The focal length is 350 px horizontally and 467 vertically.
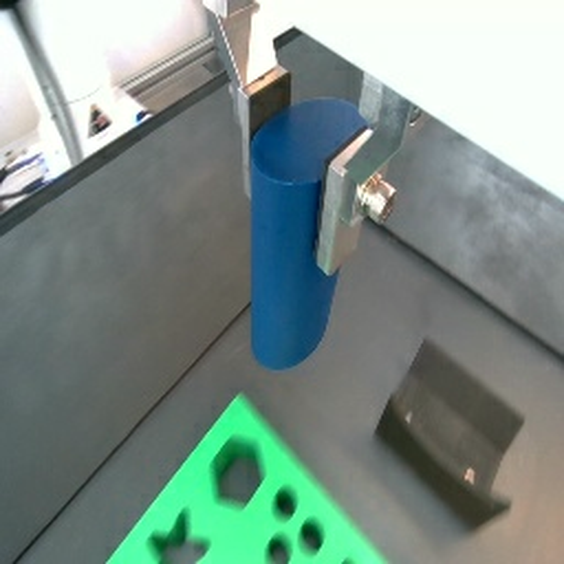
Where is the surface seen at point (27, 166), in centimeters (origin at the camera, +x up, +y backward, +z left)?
(16.0, -61.5, 44.6)

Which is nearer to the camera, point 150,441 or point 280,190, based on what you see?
point 280,190

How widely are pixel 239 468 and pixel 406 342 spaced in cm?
25.0

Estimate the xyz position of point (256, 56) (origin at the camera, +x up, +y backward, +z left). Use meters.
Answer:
(0.065, -0.131, 0.007)

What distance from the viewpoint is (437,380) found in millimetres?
417

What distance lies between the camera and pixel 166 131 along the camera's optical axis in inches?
16.80

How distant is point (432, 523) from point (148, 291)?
371mm

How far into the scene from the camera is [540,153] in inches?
2.37

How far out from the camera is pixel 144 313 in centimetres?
41.4

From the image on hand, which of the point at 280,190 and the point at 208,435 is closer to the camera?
the point at 280,190

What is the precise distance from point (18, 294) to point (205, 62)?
78.6 cm

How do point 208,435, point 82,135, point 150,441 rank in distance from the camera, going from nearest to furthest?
point 208,435 < point 150,441 < point 82,135

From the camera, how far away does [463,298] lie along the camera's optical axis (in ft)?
1.629

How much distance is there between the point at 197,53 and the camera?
93.3 cm

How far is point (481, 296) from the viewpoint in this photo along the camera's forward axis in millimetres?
485

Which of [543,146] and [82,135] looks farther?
[82,135]

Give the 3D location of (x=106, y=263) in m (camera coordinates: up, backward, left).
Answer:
(0.018, -0.390, 0.191)

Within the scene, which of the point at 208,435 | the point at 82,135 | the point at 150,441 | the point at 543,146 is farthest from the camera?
the point at 82,135

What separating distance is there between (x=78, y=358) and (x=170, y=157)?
0.206 meters

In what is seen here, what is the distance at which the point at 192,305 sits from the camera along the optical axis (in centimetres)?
44.6

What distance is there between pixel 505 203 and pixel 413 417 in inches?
10.39

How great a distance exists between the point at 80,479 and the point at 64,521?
0.032m

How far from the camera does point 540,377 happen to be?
0.435 meters
